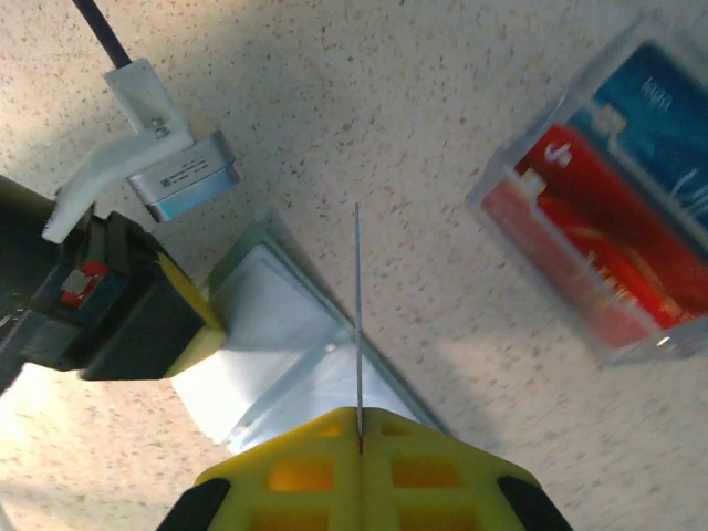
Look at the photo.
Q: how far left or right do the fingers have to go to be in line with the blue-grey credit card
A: With respect to the gripper tips, the lateral displacement of the blue-grey credit card is 10.3 cm to the right.
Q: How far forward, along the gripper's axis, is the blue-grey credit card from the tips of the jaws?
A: Ignoring sideways offset, the blue-grey credit card is ahead of the fingertips along the approach axis by 9.6 cm.
